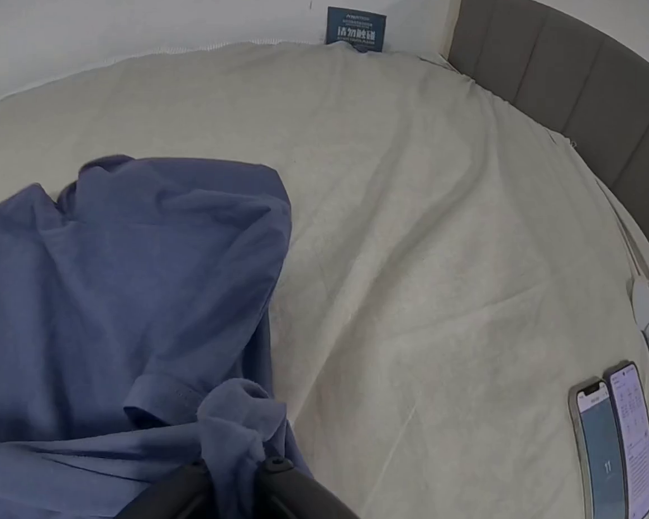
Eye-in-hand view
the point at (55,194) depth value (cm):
22.4
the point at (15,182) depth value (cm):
23.1
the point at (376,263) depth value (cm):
22.7
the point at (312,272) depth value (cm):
21.3
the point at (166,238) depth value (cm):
19.0
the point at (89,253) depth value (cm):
17.6
